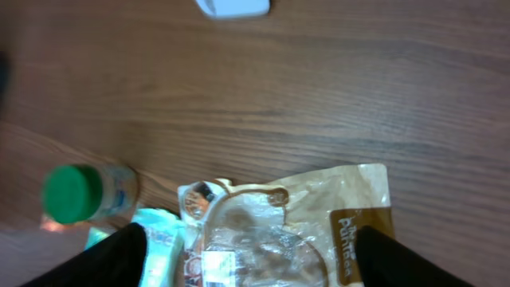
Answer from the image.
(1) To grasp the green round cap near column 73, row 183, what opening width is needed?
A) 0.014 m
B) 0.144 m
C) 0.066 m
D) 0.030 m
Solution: C)
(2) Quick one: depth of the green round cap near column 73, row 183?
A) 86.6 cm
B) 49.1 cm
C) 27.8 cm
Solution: C)
